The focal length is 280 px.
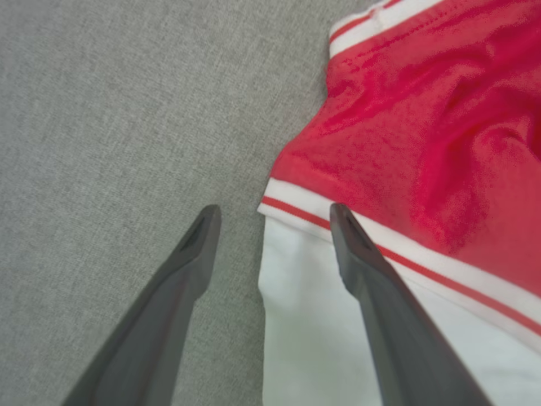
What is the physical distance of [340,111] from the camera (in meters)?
0.122

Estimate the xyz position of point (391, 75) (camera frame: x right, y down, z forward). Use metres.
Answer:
(0.052, -0.055, 0.116)

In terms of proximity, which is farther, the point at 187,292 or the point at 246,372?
the point at 246,372

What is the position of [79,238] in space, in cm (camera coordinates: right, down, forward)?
(-9.9, 1.9, 13.8)

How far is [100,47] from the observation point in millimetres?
131

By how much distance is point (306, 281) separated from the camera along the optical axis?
0.123 m

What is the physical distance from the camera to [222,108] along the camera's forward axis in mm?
129

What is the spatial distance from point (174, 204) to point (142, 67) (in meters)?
0.069

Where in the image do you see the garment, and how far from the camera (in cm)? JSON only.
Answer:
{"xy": [468, 113], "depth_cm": 11.2}

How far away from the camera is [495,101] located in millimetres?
110

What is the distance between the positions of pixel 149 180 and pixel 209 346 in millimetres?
89

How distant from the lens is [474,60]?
0.111 metres

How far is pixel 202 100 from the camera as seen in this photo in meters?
0.129

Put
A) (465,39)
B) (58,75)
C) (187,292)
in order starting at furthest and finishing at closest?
(58,75) > (465,39) > (187,292)

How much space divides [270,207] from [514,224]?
0.098 meters

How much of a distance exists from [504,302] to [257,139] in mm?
121

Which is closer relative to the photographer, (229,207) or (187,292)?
(187,292)

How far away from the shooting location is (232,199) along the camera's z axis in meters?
0.132
